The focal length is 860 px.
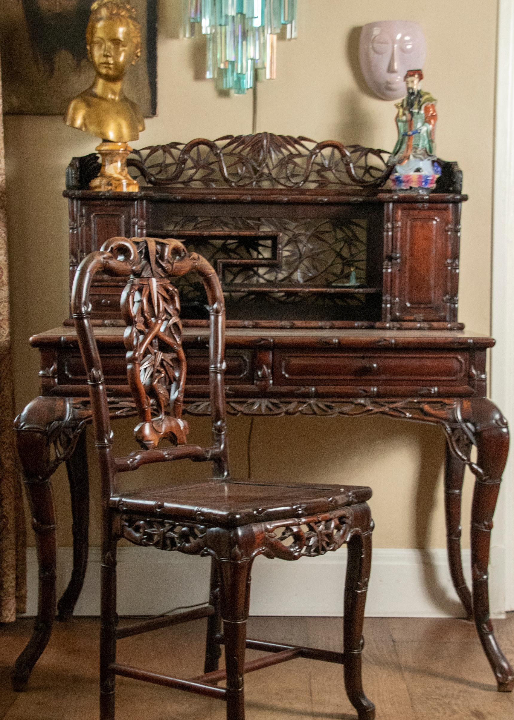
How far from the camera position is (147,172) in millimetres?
2474

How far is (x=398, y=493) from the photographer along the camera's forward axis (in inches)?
104

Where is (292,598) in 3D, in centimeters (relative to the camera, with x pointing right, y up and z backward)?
(11, -73, -260)

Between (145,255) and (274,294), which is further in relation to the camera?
(274,294)

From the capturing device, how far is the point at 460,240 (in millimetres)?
2478

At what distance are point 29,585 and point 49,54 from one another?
158 centimetres

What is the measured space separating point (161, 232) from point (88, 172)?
29 centimetres

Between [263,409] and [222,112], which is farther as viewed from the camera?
[222,112]

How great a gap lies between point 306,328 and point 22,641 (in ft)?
3.81

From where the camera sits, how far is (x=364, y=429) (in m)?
2.63

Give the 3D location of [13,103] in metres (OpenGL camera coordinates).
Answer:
(-0.71, 0.75, -2.53)

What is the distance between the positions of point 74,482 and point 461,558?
3.89 ft

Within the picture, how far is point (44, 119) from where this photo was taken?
2.56 metres

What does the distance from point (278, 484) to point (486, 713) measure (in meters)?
0.70

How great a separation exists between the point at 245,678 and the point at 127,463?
0.70m

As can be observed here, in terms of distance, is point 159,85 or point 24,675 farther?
point 159,85

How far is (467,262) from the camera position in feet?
8.44

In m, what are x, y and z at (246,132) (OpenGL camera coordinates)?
(-0.03, 0.68, -2.56)

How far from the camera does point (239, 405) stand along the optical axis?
6.87 feet

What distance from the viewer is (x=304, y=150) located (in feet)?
8.38

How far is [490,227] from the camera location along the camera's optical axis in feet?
8.43
